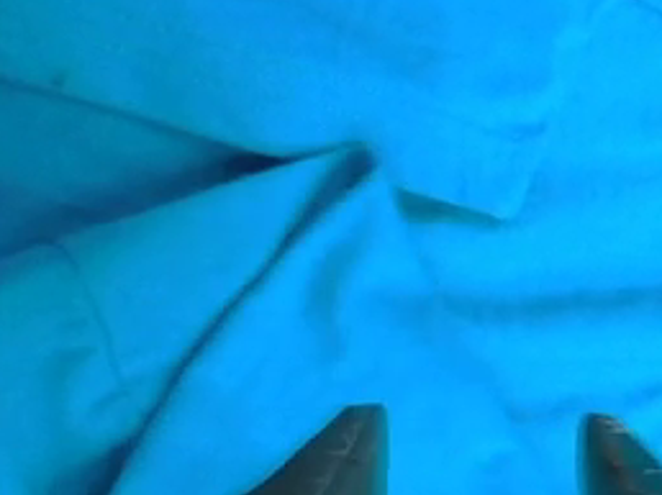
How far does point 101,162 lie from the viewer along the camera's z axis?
203 mm

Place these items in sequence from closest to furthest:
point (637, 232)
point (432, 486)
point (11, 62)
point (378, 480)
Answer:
1. point (378, 480)
2. point (11, 62)
3. point (432, 486)
4. point (637, 232)

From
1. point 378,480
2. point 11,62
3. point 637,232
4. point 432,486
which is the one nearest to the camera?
point 378,480

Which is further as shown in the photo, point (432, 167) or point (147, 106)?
point (432, 167)

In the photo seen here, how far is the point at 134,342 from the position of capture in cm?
20.4

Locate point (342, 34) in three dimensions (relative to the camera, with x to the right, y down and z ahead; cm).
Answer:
(0.3, -4.5, 21.6)

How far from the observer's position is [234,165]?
0.214 metres

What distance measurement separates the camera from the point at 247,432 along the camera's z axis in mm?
222

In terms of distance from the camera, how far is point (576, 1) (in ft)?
0.792

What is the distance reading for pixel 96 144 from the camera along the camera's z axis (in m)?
0.202

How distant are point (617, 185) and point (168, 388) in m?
0.131

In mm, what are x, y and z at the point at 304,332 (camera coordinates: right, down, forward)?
(-5, 19, 223)

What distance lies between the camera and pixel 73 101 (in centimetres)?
20.0

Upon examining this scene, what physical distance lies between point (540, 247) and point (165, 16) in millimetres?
109

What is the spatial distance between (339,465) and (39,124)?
0.108 metres

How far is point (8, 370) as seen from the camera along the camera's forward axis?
19.1 cm

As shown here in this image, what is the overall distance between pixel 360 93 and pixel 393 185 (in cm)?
2.2

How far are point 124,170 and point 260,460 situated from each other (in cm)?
6.7

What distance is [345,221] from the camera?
217 millimetres

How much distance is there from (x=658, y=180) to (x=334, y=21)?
110 mm

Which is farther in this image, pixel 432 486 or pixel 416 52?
pixel 432 486

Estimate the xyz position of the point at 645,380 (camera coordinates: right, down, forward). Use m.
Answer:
(0.090, 0.038, 0.278)
